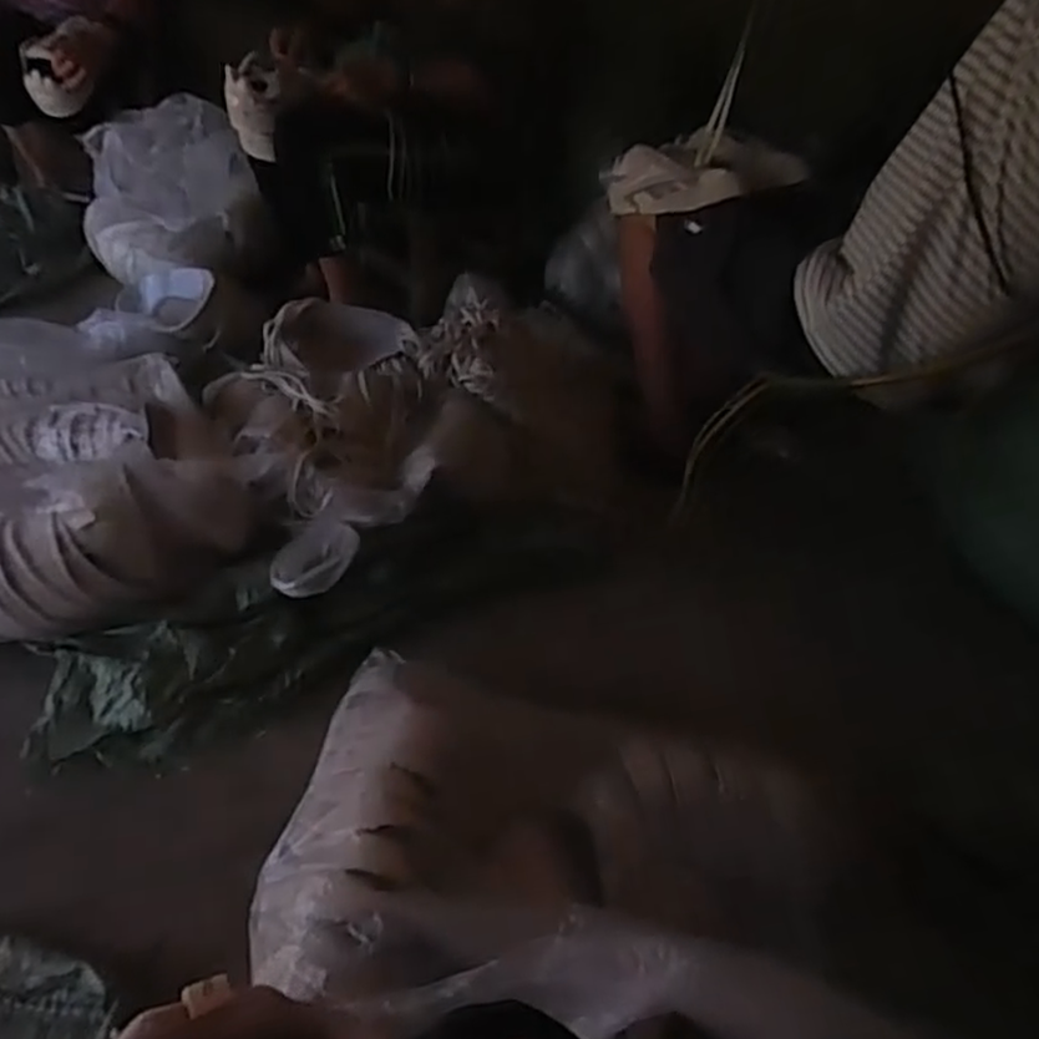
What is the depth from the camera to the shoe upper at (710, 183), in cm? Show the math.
Opposite edges: (609, 209), (804, 160)
True span across the view ~ 29.9 cm
Apparent span = sqrt((804 - 609)**2 + (209 - 160)**2) = 201 px
Focal length ~ 850 px
Depth = focal length * true span / apparent span = 850 * 29.9 / 201 = 126.4 cm
